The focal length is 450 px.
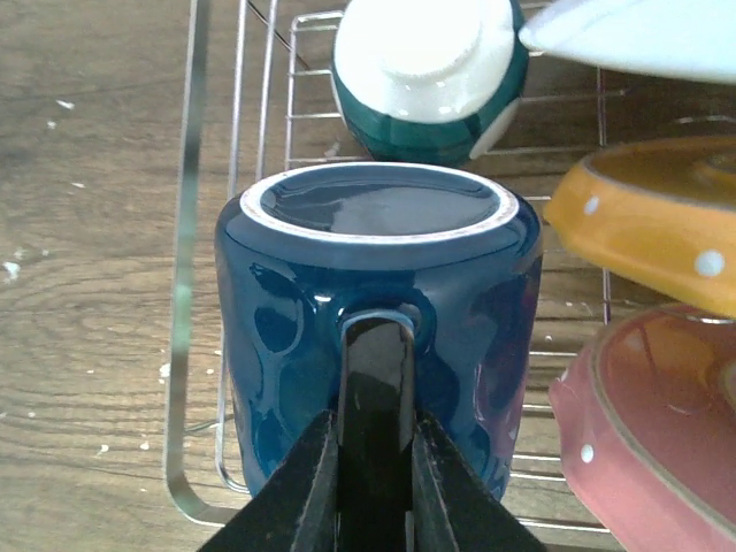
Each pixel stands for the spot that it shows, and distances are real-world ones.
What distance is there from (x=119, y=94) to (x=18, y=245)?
146mm

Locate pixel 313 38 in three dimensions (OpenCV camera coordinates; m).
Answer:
(-0.039, -0.175, 0.329)

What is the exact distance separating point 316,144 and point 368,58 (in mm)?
100

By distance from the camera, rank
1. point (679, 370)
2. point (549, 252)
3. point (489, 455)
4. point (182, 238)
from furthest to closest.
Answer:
point (549, 252) → point (182, 238) → point (679, 370) → point (489, 455)

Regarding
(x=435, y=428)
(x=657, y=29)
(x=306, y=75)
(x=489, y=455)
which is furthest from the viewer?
(x=306, y=75)

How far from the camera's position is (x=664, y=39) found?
0.445ft

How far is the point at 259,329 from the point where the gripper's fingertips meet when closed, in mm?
34

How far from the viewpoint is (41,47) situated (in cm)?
37.4

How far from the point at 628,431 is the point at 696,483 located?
2.3cm

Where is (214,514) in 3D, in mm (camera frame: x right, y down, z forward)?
(-69, 109, 203)

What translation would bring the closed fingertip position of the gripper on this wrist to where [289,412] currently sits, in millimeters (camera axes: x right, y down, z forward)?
(-19, -3, 9)

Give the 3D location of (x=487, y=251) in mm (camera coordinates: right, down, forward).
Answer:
(27, -5, 99)

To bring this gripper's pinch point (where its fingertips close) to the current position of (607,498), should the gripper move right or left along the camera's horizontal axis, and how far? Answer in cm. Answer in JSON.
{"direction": "right", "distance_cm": 8.0}

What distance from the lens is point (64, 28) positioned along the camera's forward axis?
1.219 feet

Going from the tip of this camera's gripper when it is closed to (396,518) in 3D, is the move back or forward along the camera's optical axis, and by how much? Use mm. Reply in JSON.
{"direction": "back", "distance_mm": 20}

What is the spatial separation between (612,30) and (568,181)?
62mm

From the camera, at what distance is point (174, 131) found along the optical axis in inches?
13.50

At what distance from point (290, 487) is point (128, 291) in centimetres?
32.3

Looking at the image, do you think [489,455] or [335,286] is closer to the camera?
[335,286]

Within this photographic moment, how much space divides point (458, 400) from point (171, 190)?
30.5cm

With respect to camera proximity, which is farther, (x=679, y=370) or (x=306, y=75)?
(x=306, y=75)

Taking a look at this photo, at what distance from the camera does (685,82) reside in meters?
0.278

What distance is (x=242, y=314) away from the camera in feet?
0.339

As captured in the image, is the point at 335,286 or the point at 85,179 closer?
the point at 335,286

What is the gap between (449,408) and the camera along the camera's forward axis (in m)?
0.101

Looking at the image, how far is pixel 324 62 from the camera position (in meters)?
0.326

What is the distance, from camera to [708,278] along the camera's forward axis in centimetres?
12.4
